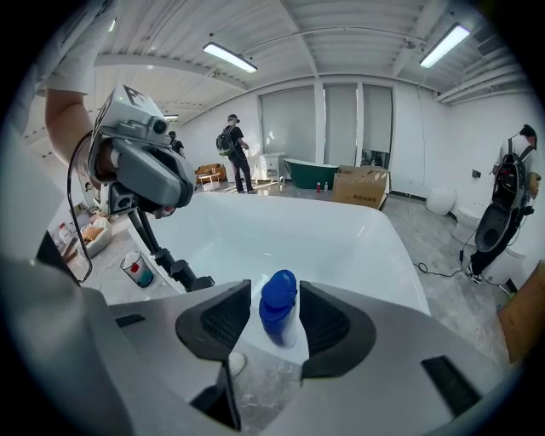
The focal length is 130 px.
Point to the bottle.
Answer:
(279, 309)

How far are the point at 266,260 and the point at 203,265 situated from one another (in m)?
0.523

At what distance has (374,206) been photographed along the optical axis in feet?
5.736

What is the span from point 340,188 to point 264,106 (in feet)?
10.727

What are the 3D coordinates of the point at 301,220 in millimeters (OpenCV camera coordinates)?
(176, 13, 812)

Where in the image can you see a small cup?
(136, 268)

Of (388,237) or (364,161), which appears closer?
(388,237)

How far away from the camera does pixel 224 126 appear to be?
3655 millimetres

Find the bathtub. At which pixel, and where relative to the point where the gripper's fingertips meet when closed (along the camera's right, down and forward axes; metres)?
(341, 243), offset (0.416, 0.096, 0.625)

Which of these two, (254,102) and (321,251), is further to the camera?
(254,102)

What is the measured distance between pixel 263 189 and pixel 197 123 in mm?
4080

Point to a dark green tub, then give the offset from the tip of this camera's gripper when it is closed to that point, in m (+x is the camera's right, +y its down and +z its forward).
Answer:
[307, 170], offset (0.768, -1.153, 2.674)

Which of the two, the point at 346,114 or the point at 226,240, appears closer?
the point at 226,240

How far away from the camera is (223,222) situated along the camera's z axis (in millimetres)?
1092

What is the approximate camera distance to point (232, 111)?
3309 millimetres

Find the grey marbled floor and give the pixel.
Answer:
(255,383)

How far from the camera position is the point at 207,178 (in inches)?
141.98

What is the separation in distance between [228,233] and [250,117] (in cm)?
383.5

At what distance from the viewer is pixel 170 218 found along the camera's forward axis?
87.4 centimetres

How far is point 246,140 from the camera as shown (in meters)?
3.673

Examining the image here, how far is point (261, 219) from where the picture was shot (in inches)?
36.59

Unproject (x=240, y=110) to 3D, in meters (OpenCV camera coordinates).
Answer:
(-1.044, -3.356, 3.206)
